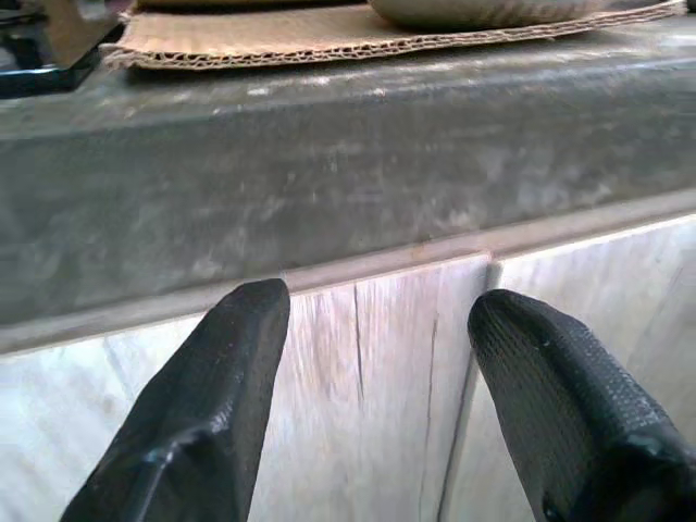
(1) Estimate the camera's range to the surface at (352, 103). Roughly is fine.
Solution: The depth is 17 cm.
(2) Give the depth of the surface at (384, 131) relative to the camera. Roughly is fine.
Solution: Depth: 17 cm.
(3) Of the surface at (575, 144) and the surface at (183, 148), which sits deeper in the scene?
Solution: I'd go with the surface at (575, 144).
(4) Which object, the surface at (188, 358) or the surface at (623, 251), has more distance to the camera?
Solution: The surface at (623, 251) is more distant.
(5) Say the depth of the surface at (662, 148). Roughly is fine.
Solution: 22 cm, roughly.
